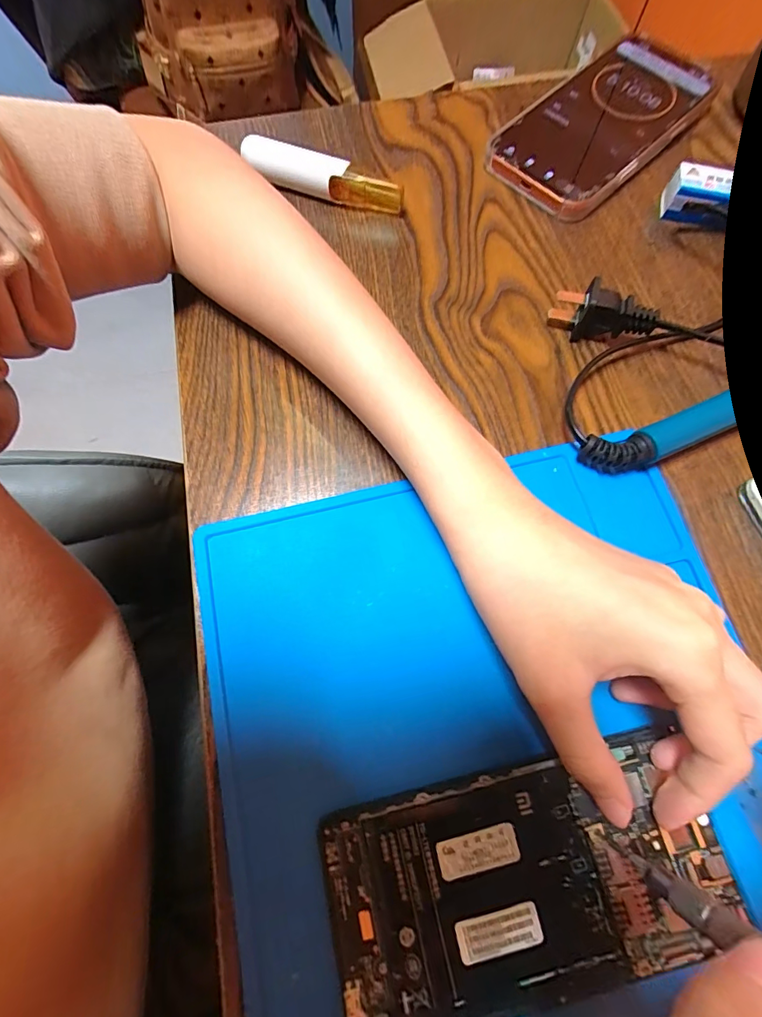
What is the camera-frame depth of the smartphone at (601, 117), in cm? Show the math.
Opposite edges: (519, 194), (682, 58)
Real size across the view ≈ 14.1 cm
Apparent size = √((682 − 519)² + (194 − 58)²) = 212 px
Focal length ≈ 420 px
Depth = focal length × real size ÷ apparent size = 420 × 14.1 ÷ 212 = 27.9 cm
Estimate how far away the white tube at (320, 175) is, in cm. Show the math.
Opposite edges: (240, 152), (402, 201)
Real size across the view ≈ 10.5 cm
Apparent size = √((402 − 240)² + (201 − 152)²) = 169 px
Depth = focal length × real size ÷ apparent size = 420 × 10.5 ÷ 169 = 26.1 cm
